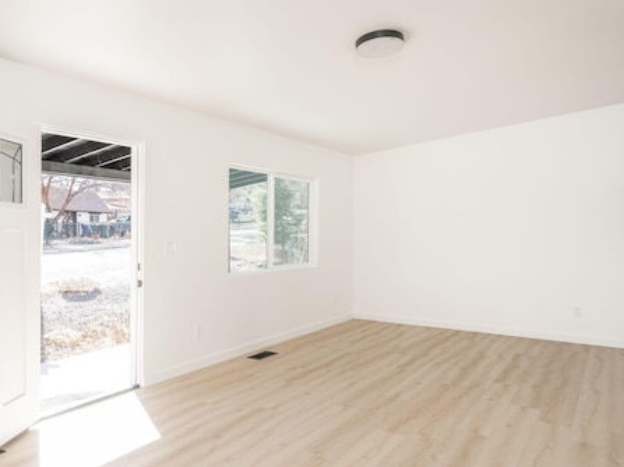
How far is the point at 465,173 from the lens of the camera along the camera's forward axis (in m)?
5.57

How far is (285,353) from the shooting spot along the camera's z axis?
4.58m

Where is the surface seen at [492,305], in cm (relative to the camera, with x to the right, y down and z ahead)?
(232, 93, 539)

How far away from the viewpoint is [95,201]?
204 inches

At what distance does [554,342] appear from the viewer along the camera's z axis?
4923 millimetres

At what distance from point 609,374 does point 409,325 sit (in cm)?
247

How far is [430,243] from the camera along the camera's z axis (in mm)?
5852

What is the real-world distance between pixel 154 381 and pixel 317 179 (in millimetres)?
3386

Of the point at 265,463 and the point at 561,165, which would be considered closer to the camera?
the point at 265,463

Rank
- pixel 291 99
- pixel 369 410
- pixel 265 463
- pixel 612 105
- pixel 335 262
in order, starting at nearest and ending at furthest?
pixel 265 463 → pixel 369 410 → pixel 291 99 → pixel 612 105 → pixel 335 262

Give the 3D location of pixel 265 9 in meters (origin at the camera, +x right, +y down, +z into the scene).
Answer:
(-0.26, -1.28, 2.30)

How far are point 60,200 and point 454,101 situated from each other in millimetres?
4604

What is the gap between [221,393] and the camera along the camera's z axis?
3419 mm

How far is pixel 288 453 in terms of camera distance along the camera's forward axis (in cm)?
250

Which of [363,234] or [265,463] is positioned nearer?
[265,463]

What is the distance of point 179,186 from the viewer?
12.8 ft

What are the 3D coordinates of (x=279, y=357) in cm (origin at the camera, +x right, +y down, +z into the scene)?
(-35, 133, 442)

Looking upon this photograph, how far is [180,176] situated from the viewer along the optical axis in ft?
12.8

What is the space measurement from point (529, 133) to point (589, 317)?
2.26 meters

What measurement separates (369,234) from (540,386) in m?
3.28

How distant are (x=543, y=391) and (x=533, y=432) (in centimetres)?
86

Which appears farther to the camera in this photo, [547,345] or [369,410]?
[547,345]

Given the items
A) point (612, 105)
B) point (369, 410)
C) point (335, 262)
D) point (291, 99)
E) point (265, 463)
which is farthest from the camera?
point (335, 262)
